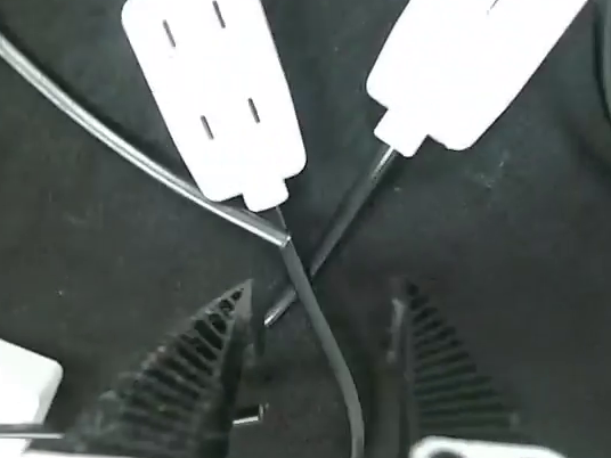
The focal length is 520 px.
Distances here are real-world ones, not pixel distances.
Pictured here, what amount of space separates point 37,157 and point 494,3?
12.7 cm

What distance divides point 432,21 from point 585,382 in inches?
5.33

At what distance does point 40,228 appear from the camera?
0.503 ft

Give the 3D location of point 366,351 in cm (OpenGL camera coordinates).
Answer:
(2.0, -4.1, -17.2)

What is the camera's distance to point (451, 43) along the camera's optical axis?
125 mm

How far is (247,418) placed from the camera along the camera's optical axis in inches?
7.03

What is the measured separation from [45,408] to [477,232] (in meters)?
0.151

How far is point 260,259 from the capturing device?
160 millimetres

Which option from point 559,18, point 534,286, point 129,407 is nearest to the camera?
point 129,407

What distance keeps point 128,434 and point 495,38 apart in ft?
0.380

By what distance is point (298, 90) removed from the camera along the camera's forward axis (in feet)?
0.474

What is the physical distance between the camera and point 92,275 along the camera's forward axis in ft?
0.521

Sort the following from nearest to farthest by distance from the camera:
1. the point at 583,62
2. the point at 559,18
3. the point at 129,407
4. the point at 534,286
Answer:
the point at 129,407 → the point at 559,18 → the point at 583,62 → the point at 534,286

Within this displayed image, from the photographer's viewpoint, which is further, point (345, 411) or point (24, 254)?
point (345, 411)

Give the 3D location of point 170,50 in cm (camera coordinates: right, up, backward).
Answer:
(-3.0, 4.0, -11.7)

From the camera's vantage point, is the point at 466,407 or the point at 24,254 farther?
the point at 24,254

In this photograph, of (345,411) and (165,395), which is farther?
(345,411)

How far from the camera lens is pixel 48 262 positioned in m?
0.157

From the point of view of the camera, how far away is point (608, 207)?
6.33 inches

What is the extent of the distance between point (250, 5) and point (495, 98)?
0.064 meters

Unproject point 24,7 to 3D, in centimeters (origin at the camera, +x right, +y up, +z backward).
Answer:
(-7.3, 5.7, -13.4)

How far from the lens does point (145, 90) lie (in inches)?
5.60

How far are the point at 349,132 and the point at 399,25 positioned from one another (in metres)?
0.032
